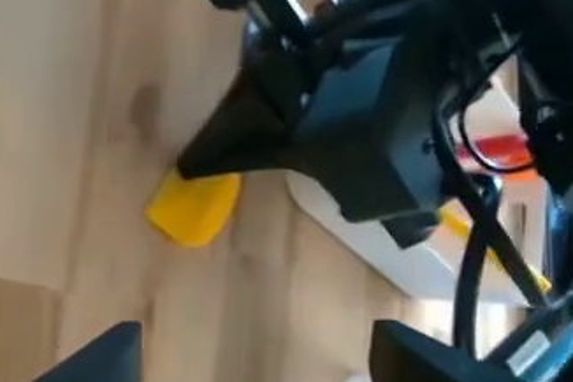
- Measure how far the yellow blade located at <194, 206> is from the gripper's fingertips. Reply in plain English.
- Distance from the claw tips to the yellow blade located at <194, 206> is estimated at 20.0 centimeters.
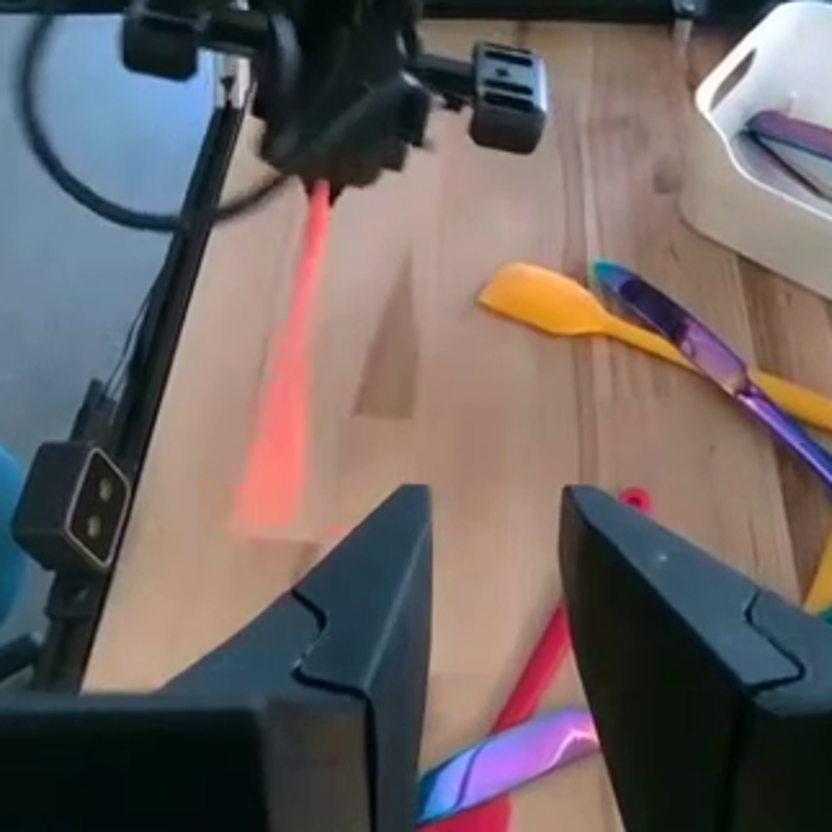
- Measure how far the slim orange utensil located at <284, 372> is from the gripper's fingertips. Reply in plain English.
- Distance from the claw tips to the slim orange utensil located at <284, 372> is estimated at 35.4 centimeters.
